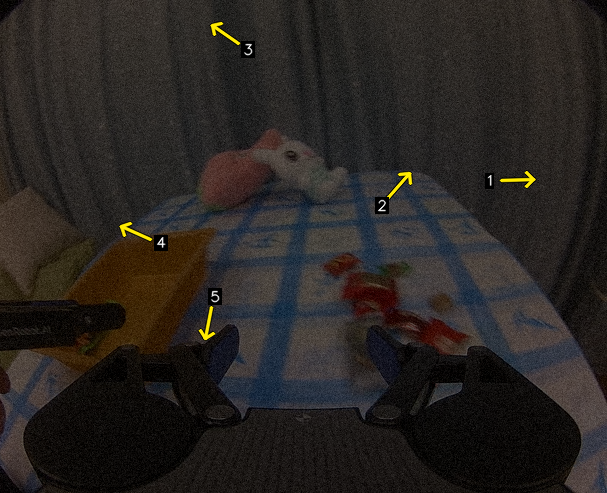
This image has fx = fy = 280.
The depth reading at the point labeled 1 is 29.6 inches.
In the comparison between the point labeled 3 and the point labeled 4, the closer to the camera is the point labeled 3.
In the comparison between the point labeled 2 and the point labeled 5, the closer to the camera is the point labeled 5.
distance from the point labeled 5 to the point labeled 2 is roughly 27.1 inches
